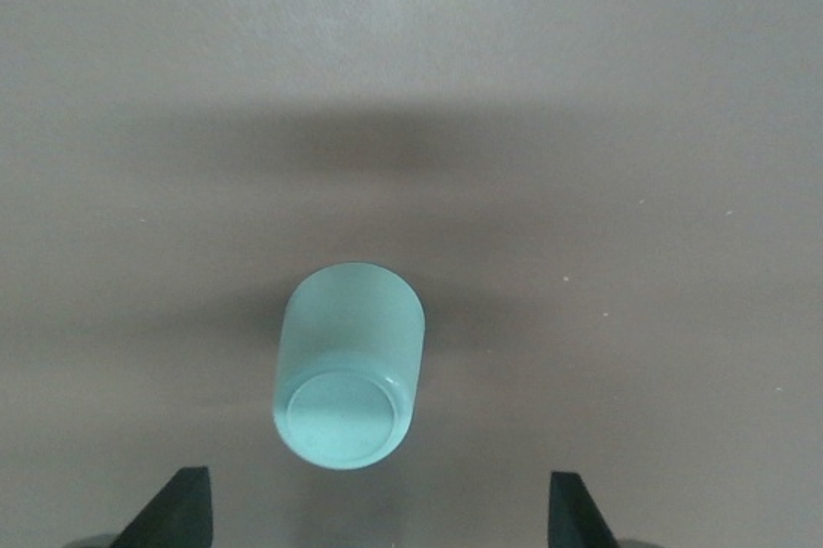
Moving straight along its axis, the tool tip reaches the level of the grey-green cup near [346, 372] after 6.2 cm.
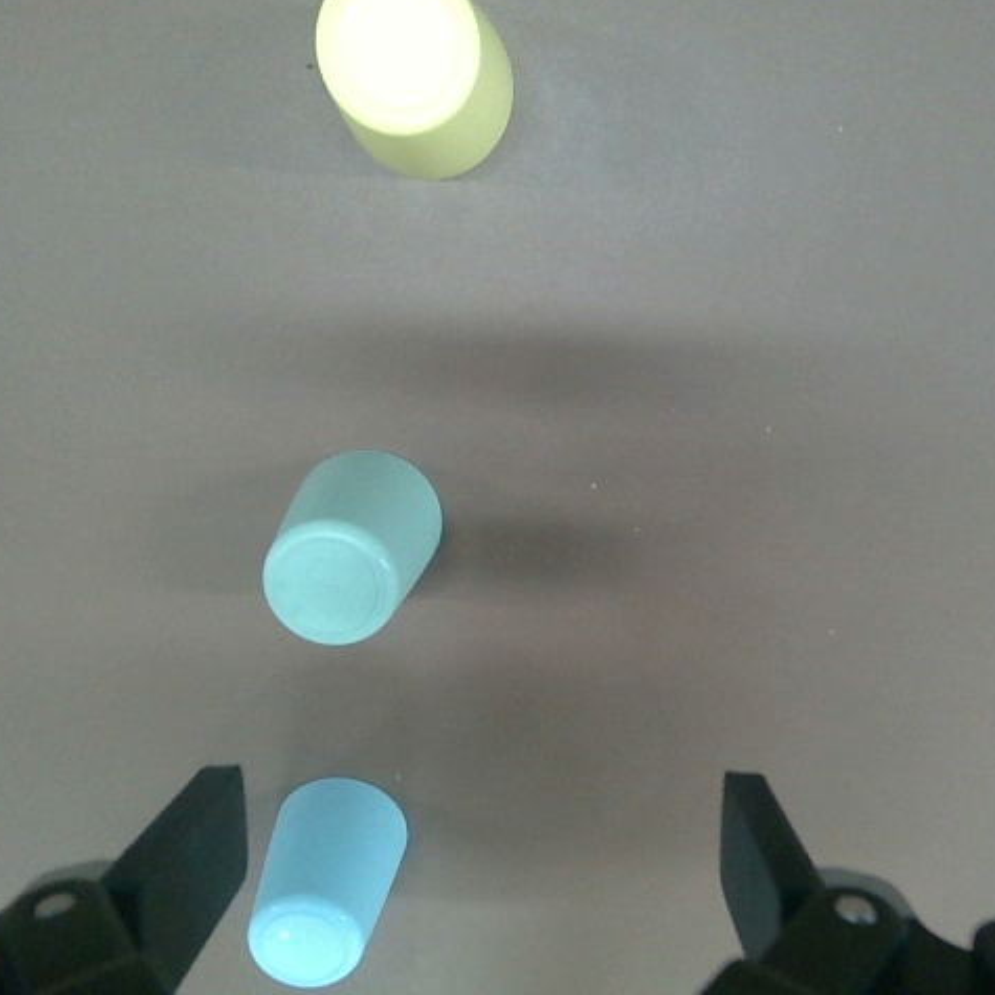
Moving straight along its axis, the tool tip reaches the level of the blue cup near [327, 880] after 21.8 cm.
